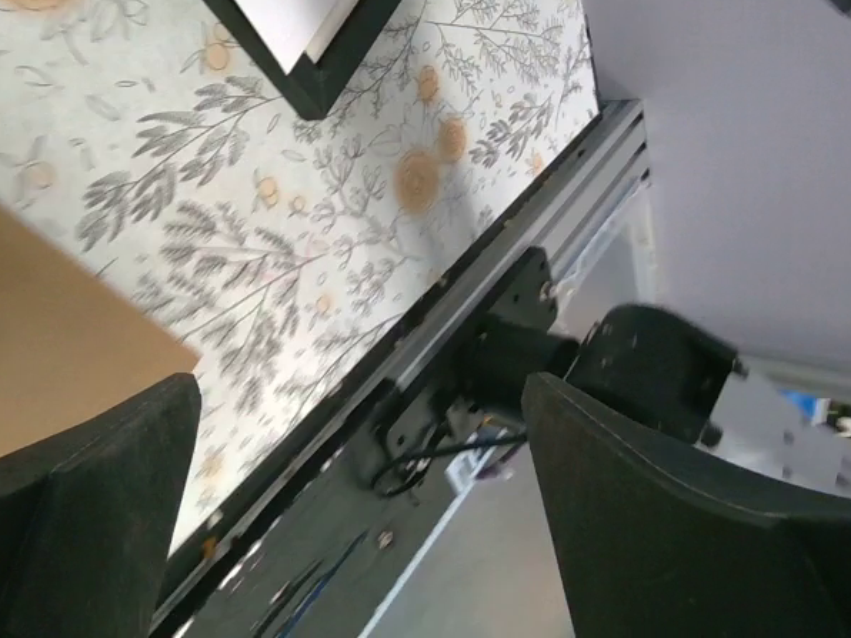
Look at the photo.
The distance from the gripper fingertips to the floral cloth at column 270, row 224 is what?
0.159 m
